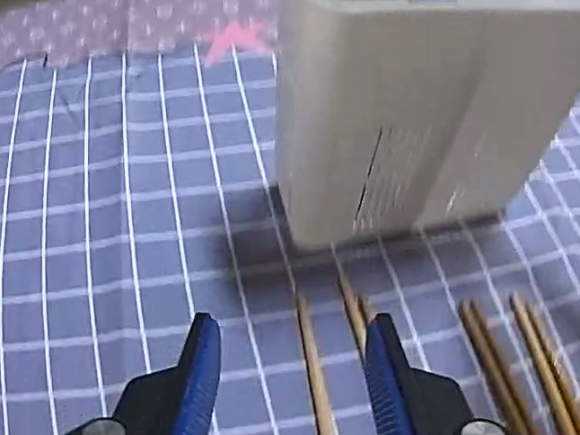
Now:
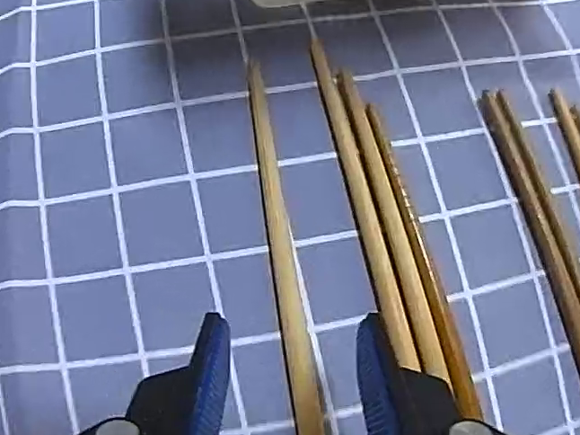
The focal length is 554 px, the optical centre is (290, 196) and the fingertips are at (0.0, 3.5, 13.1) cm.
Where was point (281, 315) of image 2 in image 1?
out of view
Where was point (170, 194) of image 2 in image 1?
[245, 383]
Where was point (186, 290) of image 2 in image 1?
out of view
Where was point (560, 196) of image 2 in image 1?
[517, 370]
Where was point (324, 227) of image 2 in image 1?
[353, 403]
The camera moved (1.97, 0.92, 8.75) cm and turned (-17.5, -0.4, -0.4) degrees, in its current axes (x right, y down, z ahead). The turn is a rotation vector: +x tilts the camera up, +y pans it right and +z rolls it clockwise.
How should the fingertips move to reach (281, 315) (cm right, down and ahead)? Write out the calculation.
In image 1: out of view, so can't triangulate
Depth: about 16.7 cm
Right of the camera = (x - centre x) * depth / focal length = (281 - 290) * 16.7 / 554 = -0.3 cm
Down from the camera = (y - centre y) * depth / focal length = (315 - 196) * 16.7 / 554 = 3.6 cm
Offset = (right, down, depth) - fingertips = (-0.3, 3.6, 16.7) - (0.0, 3.5, 13.1) = (-0.3, 0.1, 3.6) cm
If I closed now, would that point be between the fingertips? no
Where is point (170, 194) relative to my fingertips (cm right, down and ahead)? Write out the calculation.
In image 1: (245, 383)
Lens distortion: small
With the camera's turn undone = (245, 383) rotated by (17.5, 0.4, 0.4) degrees = (251, 207)
Shift in x = 251 - 170 = 81 px
Pixels from centre = 251 - 290 = -39 px
Depth = (focal length * move right - pixels from centre * move ahead) / shift = (554 * 1.97 - (-39) * 8.75) / 81 = (1091.38 - (-341.25)) / 81 = 1432.63 / 81 = 17.7 cm
Right of the camera = (x - centre x) * depth / focal length = (170 - 290) * 17.7 / 554 = -3.8 cm
Down from the camera = (y - centre y) * depth / focal length = (194 - 196) * 17.7 / 554 = -0.1 cm
Offset = (right, down, depth) - fingertips = (-3.8, -0.1, 17.7) - (0.0, 3.5, 13.1) = (-3.8, -3.6, 4.6) cm
If I closed now, would that point be between the fingertips? no
